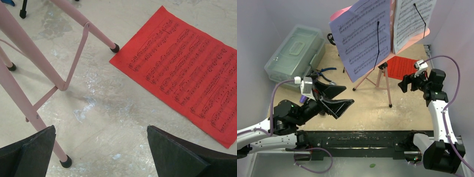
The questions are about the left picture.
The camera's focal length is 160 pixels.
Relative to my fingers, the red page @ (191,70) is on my right.
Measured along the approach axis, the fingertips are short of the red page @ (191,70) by 0.21 m.
